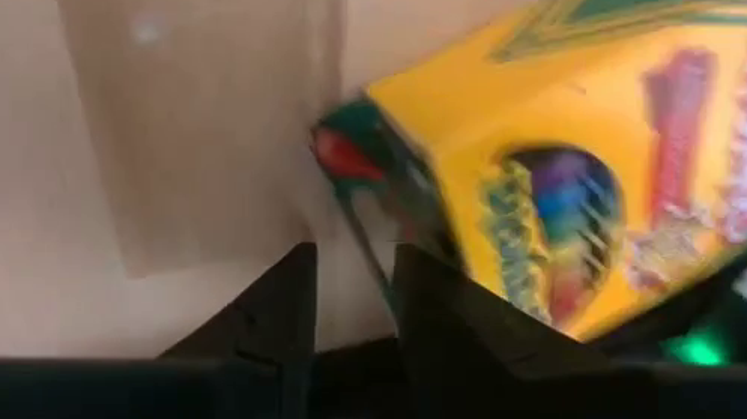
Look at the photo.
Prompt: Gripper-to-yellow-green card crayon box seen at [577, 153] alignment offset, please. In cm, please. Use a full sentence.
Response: The in-plane displacement between the gripper axis and the yellow-green card crayon box seen at [577, 153] amounts to 3.2 centimeters right and 3.2 centimeters up.

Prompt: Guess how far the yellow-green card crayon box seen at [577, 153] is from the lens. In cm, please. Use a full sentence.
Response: The yellow-green card crayon box seen at [577, 153] sits 7.9 centimeters from the camera.

